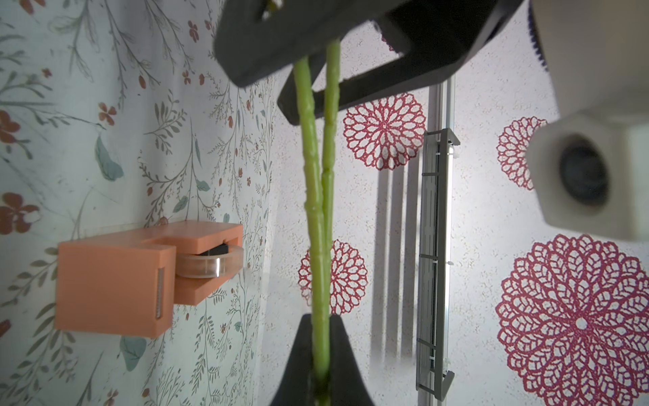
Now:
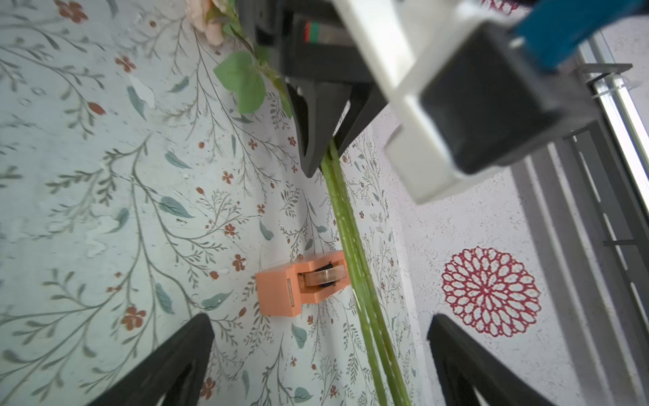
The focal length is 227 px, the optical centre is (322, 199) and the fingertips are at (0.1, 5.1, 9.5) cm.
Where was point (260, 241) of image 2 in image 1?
[90, 177]
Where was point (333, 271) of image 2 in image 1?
[226, 260]
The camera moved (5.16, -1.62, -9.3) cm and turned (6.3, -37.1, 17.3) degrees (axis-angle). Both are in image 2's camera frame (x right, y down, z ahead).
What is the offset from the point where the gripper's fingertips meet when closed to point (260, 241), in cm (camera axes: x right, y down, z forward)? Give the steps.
Match in image 1: (90, 177)
Lens distortion: small
Corrected for the turn = (90, 177) rotated by (-6.3, 37.1, -17.3) degrees = (292, 237)
Disparity in x = 292 − 260 = 32 px
Pixels from centre = 292 − 322 = -30 px
Depth = (focal length × move right − pixels from centre × move ahead) / disparity = (227 × 5.16 − (-30) × (-9.3)) / 32 = (1171.32 − 279) / 32 = 892.32 / 32 = 27.9 cm
Right of the camera ≈ -7.6 cm
Down from the camera ≈ 4.8 cm
Offset = (right, down, depth) − fingertips = (-7.6, 4.8, 27.9) − (0.1, 5.1, 9.5) = (-7.7, -0.3, 18.4) cm
Between the fingers? no
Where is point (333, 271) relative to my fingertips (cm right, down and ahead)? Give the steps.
Match in image 1: (226, 260)
Lens distortion: small
Corrected for the turn = (226, 260) rotated by (-6.3, 37.1, -17.3) degrees = (404, 290)
Disparity in x = 404 − 333 = 71 px
Pixels from centre = 404 − 322 = 82 px
Depth = (focal length × move right − pixels from centre × move ahead) / disparity = (227 × 5.16 − 82 × (-9.3)) / 71 = (1171.32 − (-762.6)) / 71 = 1933.92 / 71 = 27.2 cm
Right of the camera ≈ 1.3 cm
Down from the camera ≈ 8.1 cm
Offset = (right, down, depth) − fingertips = (1.3, 8.1, 27.2) − (0.1, 5.1, 9.5) = (1.2, 3.0, 17.7) cm
Between the fingers? no
